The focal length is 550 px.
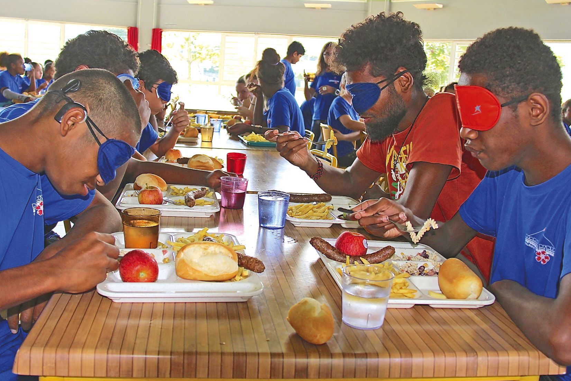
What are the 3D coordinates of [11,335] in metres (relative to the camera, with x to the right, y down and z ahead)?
(-0.80, 0.42, 1.59)

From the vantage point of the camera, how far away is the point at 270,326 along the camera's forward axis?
1254 mm

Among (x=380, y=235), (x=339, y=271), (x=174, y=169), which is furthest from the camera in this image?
(x=174, y=169)

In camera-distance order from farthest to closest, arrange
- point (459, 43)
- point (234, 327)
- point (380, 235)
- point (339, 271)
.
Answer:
point (459, 43) → point (380, 235) → point (339, 271) → point (234, 327)

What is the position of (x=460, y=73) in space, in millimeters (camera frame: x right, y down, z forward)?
(568, -379, 1802)

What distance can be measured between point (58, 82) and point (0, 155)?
27 centimetres

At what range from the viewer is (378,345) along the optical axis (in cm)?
121

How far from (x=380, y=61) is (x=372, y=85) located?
0.12m

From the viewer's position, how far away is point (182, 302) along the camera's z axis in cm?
135

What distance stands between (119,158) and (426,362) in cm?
93

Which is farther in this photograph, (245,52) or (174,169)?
(245,52)

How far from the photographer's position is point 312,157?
2827mm

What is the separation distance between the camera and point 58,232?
4907mm

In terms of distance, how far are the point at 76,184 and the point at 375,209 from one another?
96 centimetres

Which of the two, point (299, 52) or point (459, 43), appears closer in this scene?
point (299, 52)

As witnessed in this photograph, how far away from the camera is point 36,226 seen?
5.55 feet

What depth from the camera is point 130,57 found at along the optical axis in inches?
113

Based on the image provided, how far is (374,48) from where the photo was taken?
8.08ft

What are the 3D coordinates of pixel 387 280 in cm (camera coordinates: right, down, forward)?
(24, 21, 130)

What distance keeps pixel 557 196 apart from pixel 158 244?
1.19 m

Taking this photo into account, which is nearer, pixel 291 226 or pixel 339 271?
pixel 339 271

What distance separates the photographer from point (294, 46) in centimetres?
800

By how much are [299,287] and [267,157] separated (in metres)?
2.90
